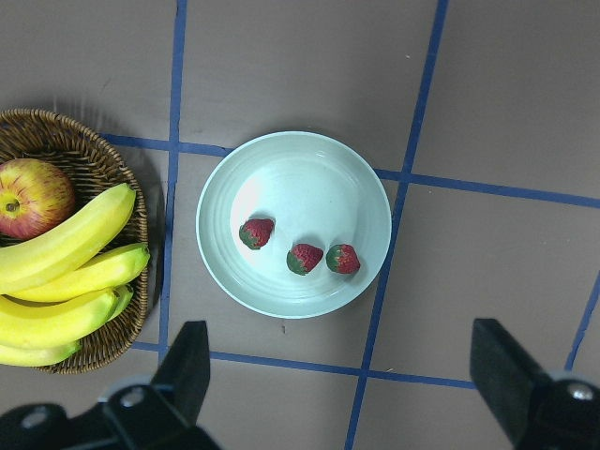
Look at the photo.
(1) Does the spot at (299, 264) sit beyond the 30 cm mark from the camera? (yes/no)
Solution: Yes.
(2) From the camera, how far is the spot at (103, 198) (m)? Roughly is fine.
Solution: 0.40 m.
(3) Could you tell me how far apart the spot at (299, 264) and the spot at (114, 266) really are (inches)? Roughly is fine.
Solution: 7 in.
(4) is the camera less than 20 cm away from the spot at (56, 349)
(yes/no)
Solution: No.
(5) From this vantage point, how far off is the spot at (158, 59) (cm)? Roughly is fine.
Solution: 42 cm.
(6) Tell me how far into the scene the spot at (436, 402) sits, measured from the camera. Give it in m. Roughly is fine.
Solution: 0.53 m.
